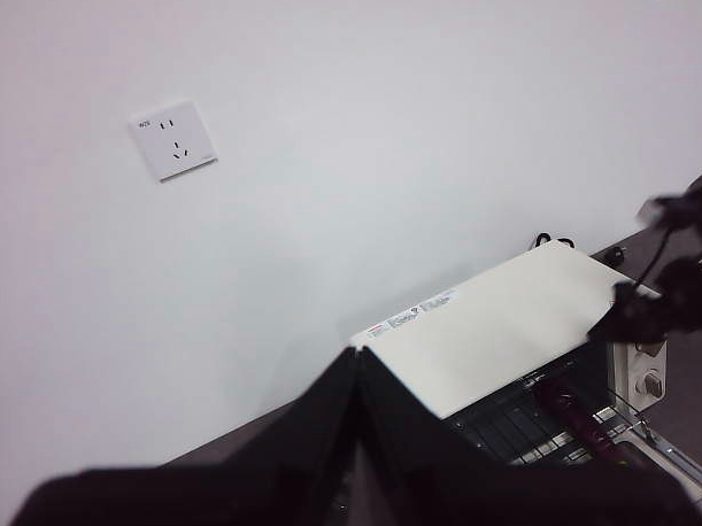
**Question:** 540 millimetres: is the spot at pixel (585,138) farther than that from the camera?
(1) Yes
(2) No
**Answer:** 1

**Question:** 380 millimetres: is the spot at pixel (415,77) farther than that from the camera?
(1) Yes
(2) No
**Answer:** 1

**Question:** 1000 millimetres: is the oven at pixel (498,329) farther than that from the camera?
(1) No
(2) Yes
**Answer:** 1

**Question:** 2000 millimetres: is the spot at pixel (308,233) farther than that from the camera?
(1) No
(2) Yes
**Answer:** 1

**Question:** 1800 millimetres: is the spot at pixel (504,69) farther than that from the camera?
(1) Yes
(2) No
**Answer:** 2

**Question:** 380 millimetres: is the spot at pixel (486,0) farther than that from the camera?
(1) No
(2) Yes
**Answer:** 2

